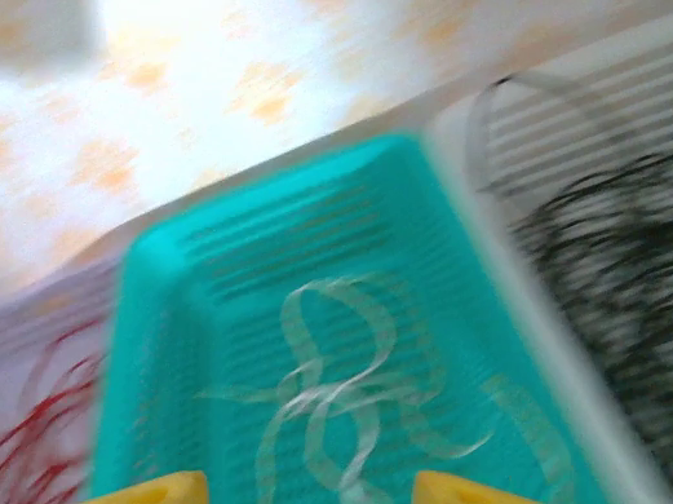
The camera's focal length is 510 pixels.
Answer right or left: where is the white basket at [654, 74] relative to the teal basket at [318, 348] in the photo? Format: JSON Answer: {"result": "right"}
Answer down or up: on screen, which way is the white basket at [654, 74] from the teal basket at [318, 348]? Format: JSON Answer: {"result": "up"}
